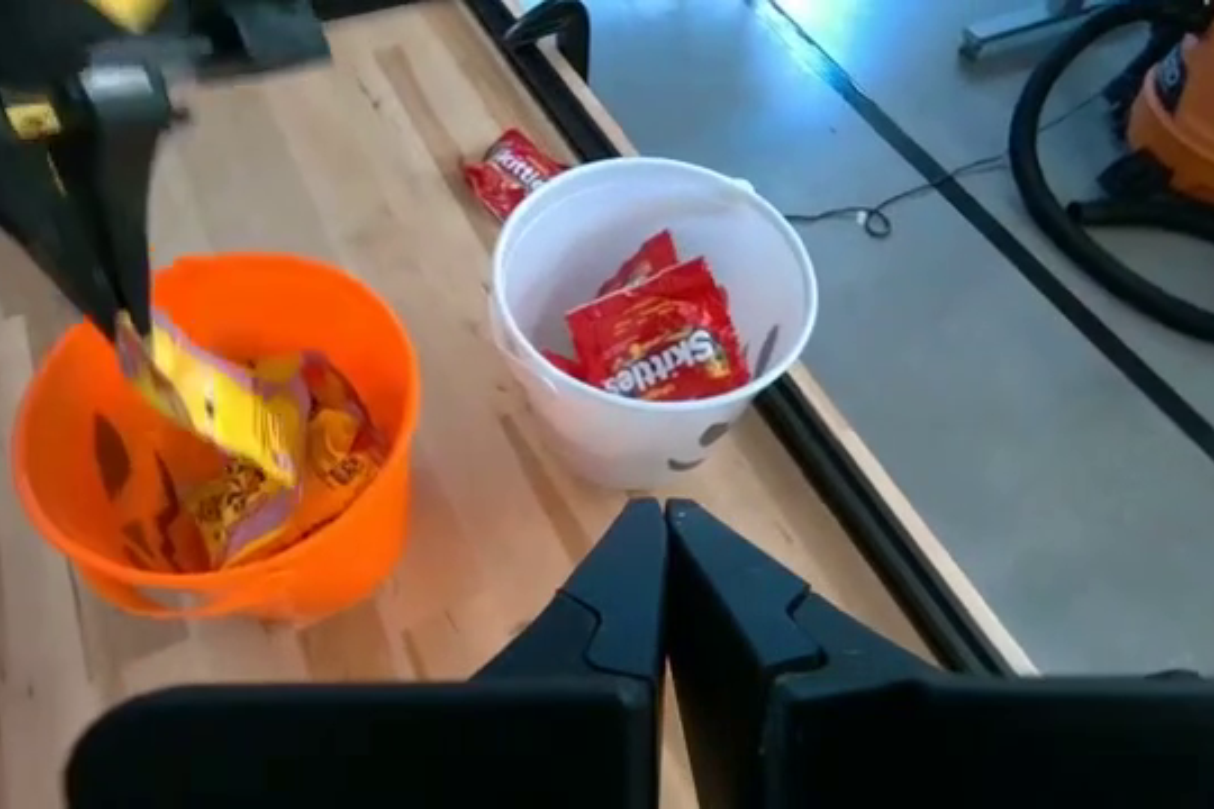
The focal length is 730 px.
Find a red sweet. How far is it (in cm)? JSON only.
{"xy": [655, 333], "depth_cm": 35.0}
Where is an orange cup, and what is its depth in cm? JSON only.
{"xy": [104, 459], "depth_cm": 30.4}
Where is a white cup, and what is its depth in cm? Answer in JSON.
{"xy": [628, 441], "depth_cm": 32.9}
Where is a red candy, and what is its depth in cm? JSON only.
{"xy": [513, 169], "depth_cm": 50.1}
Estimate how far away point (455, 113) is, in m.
0.546
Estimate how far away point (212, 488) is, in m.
0.362
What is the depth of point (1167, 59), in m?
1.808
